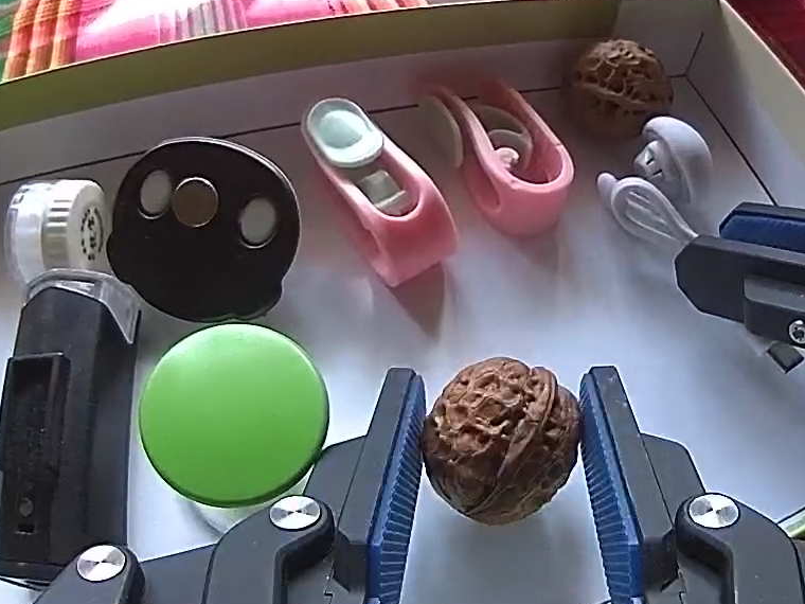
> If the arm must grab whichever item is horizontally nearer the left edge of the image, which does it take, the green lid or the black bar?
the black bar
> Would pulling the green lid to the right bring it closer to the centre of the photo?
yes
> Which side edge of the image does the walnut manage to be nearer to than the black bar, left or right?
right
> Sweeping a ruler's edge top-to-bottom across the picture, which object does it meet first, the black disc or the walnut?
the black disc
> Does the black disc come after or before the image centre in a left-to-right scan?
before
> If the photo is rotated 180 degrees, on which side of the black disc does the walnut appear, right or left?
left
